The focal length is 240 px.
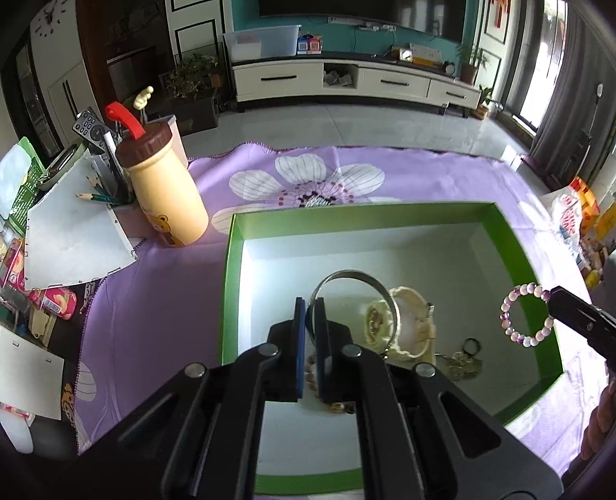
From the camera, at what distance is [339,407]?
15.5 cm

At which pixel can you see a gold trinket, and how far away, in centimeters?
[462, 365], 16.7 centimeters

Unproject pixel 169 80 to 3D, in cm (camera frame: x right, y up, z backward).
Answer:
(-96.8, 114.5, -115.0)

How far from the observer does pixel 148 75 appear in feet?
6.63

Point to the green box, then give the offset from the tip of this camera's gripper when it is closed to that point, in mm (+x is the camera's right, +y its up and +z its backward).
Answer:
(230, 277), offset (-55, 11, -31)

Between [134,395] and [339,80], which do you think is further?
[339,80]

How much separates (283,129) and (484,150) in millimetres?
1478

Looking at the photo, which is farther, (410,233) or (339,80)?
(339,80)

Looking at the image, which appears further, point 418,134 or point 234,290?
point 418,134

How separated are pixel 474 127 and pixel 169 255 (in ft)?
7.80

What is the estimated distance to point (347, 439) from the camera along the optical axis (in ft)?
0.46

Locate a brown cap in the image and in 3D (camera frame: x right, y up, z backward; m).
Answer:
(145, 145), at (-0.143, 0.086, -0.158)

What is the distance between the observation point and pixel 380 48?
1352 millimetres

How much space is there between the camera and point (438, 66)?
136.8cm

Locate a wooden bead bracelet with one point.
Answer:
[311,369]

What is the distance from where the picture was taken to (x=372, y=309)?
0.19 metres

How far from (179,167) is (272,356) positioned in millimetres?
216

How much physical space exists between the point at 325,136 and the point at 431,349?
4.254 ft

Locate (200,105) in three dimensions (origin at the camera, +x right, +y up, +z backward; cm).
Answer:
(-68.3, 88.2, -120.7)

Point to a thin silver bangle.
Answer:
(356, 275)

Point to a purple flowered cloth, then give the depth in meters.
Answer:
(166,308), 0.209 meters

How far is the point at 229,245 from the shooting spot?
0.17 meters

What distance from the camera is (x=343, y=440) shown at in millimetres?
141
